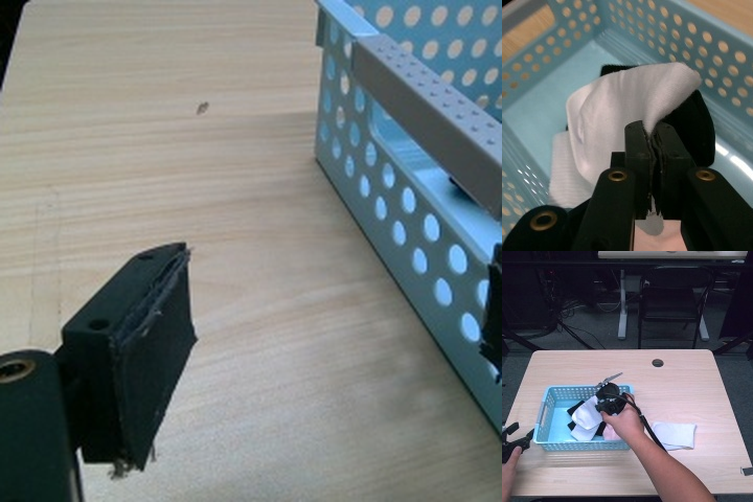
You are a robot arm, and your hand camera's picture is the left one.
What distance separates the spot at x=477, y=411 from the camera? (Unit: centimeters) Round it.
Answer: about 14 cm
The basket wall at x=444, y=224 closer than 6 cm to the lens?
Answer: nope
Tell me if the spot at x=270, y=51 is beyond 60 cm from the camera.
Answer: nope
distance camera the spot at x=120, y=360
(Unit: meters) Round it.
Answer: about 0.07 m
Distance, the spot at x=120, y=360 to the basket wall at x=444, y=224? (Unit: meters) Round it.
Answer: about 0.11 m
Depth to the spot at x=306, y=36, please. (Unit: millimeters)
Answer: about 381 mm
